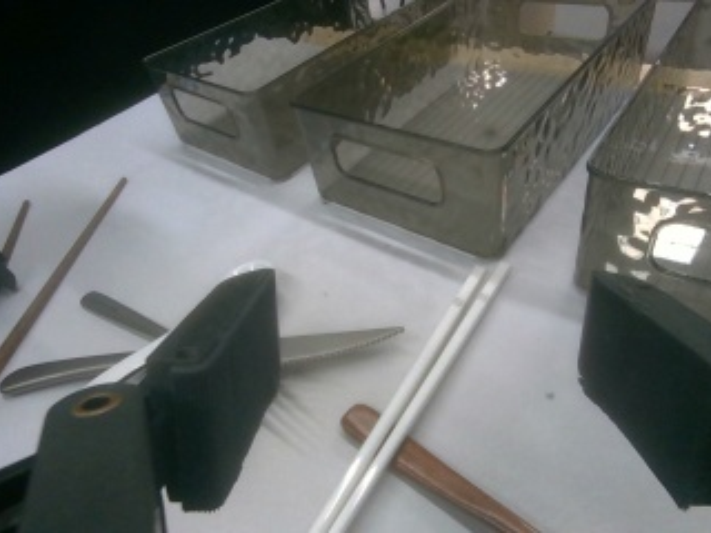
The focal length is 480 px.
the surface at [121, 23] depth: 62 centimeters
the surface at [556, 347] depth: 24 centimeters
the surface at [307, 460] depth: 22 centimeters
